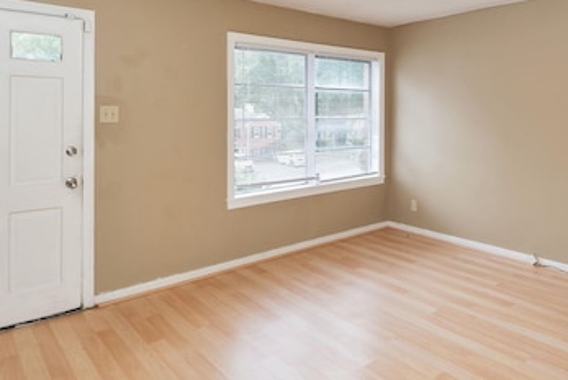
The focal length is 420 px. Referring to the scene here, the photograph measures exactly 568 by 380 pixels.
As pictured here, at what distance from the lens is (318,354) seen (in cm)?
264

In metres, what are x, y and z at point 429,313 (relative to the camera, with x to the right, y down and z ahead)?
(1.05, 0.86, 3.03)

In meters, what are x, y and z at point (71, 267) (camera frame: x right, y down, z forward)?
(-1.46, 0.51, 3.32)

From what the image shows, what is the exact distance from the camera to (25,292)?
3.18 m

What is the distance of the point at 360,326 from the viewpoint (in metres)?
2.93

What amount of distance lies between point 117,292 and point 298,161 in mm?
1980

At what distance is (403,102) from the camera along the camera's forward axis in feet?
15.8

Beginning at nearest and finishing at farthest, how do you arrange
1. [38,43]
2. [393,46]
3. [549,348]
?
1. [549,348]
2. [38,43]
3. [393,46]

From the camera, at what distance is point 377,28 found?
15.5 feet

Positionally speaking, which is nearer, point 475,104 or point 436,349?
point 436,349

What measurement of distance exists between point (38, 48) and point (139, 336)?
2011 millimetres

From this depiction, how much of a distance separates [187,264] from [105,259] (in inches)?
25.3

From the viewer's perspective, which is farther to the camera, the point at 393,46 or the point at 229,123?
the point at 393,46

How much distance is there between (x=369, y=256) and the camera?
4.22 meters

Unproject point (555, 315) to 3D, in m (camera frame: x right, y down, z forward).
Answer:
(1.91, 0.87, 2.88)

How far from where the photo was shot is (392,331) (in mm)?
2842

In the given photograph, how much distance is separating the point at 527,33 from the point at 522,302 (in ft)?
7.74

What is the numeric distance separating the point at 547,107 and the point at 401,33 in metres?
1.92

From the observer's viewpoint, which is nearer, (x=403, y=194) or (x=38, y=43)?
(x=38, y=43)

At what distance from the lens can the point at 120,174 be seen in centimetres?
340

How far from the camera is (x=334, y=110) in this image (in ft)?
15.3

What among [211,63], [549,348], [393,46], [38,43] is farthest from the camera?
[393,46]

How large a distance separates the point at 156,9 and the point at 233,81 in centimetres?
85
